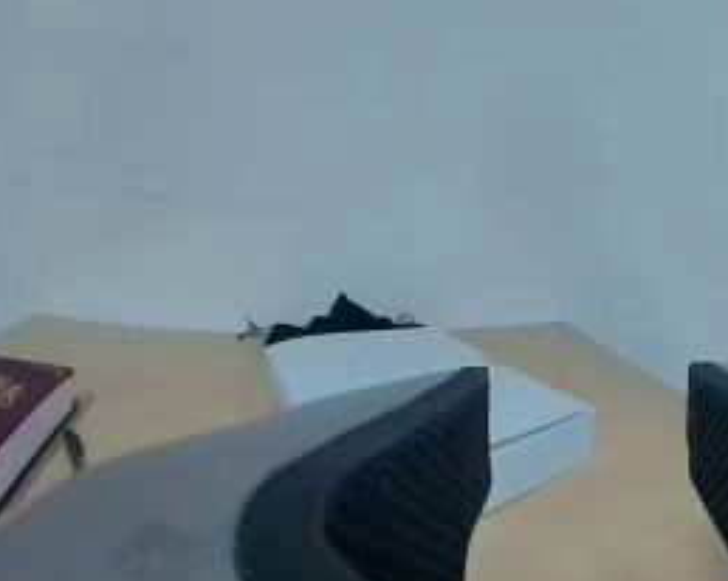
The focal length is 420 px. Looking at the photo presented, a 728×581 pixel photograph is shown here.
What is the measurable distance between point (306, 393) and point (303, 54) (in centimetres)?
52.8

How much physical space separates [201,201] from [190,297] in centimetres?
15.6

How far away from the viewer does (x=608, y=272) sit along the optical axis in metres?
0.813

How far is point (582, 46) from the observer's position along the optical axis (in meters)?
0.683

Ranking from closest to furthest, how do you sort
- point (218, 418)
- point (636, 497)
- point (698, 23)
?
1. point (636, 497)
2. point (218, 418)
3. point (698, 23)

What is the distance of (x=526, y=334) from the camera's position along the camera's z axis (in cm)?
78.3

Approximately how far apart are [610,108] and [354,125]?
1.716 ft

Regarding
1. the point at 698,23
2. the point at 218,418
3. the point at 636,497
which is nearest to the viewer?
the point at 636,497

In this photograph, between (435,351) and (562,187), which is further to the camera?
(562,187)

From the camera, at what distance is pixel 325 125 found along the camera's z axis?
0.716 meters

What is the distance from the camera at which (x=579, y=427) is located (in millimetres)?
388

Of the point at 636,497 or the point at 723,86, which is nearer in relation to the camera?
the point at 636,497

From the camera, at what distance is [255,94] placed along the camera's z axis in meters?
0.697

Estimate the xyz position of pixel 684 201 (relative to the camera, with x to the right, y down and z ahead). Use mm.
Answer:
(715, -173, 779)

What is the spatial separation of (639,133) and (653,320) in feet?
1.463

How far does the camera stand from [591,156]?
0.746m

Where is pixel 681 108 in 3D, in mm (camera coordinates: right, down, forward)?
(697, -397, 721)

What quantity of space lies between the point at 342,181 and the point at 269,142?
0.444ft

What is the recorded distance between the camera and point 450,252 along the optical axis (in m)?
0.785

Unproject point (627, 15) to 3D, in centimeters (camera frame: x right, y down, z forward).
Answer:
(52.3, -58.6, 66.2)

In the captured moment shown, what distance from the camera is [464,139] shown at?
73.0 cm

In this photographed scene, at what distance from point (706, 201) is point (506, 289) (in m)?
0.565

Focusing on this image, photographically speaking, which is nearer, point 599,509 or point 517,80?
point 599,509
